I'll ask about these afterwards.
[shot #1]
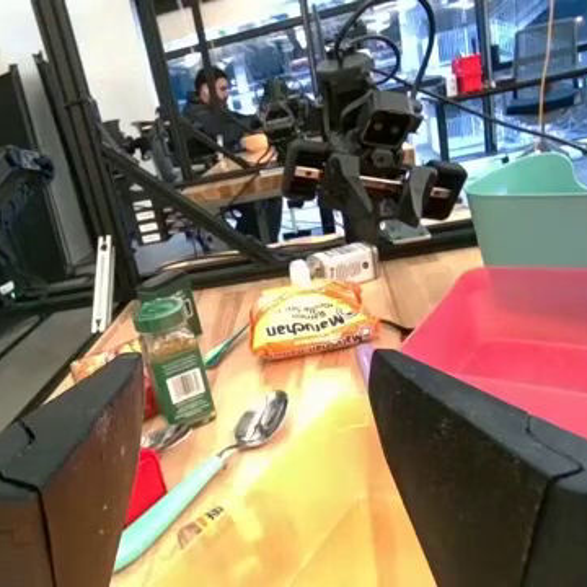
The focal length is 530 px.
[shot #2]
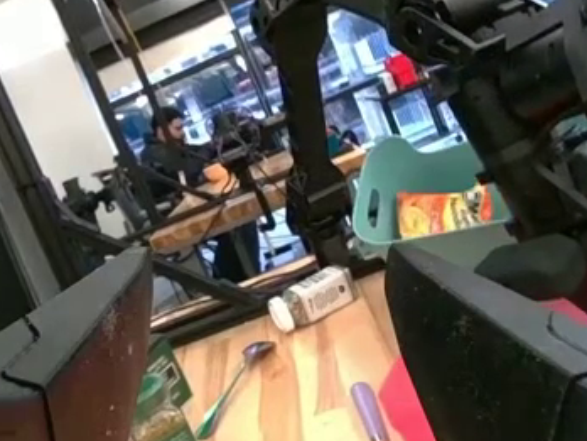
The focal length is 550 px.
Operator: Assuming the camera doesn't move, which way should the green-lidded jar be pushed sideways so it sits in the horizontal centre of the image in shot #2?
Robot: Right
